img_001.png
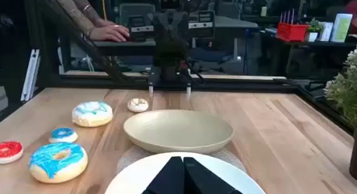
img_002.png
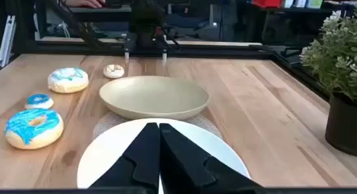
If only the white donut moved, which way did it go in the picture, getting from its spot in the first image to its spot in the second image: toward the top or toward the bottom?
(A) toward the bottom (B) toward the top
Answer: B
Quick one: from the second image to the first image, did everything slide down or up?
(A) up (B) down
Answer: B
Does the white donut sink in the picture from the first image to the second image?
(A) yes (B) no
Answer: B
